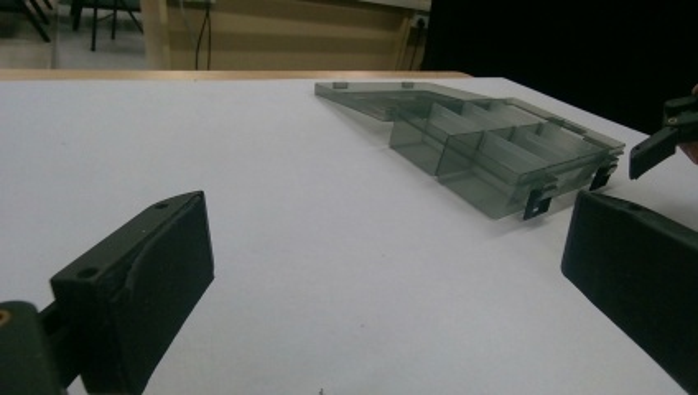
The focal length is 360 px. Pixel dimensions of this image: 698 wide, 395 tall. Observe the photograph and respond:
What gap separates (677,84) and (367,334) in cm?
110.0

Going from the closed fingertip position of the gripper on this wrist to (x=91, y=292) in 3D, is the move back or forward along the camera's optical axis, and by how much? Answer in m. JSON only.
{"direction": "back", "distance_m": 0.057}

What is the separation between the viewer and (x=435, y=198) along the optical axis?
0.914ft

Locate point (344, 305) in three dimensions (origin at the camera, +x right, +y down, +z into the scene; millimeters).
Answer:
(-2, 53, 177)

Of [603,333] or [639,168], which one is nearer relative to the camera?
[603,333]

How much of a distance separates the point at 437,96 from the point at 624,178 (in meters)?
0.25

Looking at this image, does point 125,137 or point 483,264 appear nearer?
point 483,264

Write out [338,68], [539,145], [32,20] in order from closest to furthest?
[539,145] < [338,68] < [32,20]

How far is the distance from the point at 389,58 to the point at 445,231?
1.82 meters

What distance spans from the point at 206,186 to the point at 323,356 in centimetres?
14.1

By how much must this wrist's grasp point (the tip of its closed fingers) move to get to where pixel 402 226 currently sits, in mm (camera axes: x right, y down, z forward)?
(26, 17, 130)

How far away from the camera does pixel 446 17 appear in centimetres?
146.6

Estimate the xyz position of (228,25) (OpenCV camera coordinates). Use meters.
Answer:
(-0.483, -0.689, 1.421)

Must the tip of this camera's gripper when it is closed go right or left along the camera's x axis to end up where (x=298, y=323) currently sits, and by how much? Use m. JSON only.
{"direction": "left", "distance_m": 0.033}

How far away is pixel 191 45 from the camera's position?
1400mm

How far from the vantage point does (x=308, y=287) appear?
18.2 centimetres

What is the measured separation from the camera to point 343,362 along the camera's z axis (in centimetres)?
15.1

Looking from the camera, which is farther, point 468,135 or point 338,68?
point 338,68

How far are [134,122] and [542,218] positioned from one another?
340 millimetres

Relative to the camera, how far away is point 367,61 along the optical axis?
184.1cm

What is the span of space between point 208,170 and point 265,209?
5.9 centimetres

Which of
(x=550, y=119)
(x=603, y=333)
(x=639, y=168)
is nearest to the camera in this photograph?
(x=603, y=333)

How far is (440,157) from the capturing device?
0.959 ft

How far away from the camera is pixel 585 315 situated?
0.20 m

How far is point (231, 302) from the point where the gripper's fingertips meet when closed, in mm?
96

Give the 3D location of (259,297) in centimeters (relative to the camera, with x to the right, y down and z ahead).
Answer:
(-4.3, 4.8, 17.1)

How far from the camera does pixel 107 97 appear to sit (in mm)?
319
